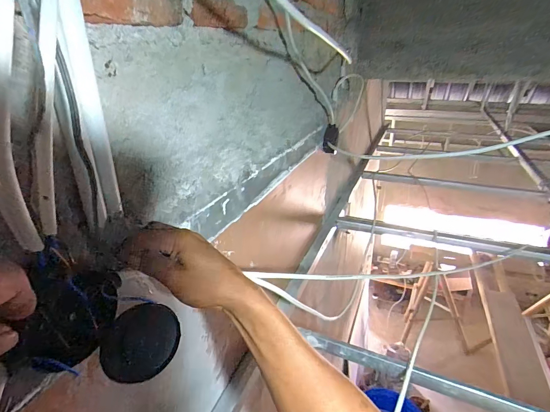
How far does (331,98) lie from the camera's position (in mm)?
1099

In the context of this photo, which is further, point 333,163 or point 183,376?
point 333,163

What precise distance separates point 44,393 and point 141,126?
11.41 inches

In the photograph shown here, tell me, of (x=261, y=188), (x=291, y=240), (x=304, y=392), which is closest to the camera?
(x=304, y=392)

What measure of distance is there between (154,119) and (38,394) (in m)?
0.309

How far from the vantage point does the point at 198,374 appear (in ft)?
1.781

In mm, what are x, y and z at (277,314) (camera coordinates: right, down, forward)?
(3, 109, 329)

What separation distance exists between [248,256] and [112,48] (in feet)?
1.414

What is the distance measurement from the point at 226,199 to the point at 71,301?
0.901 ft

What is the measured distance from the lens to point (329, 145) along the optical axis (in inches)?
40.09

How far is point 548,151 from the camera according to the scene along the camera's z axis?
1.937 meters

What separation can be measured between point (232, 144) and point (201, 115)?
0.285 feet

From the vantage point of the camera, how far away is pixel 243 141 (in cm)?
59.6

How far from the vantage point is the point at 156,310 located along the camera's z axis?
365 millimetres

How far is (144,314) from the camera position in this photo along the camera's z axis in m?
0.357

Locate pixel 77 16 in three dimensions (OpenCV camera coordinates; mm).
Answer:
(-171, -165, 283)

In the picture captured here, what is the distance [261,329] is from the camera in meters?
0.327

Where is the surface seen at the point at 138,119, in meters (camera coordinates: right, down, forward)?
(-0.165, -0.105, 0.395)

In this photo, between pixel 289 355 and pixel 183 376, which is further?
pixel 183 376

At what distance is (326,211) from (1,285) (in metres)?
1.011

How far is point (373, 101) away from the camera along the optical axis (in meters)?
1.961

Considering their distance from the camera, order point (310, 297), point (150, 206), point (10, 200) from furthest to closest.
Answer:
point (310, 297), point (150, 206), point (10, 200)

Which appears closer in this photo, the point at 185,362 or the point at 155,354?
the point at 155,354
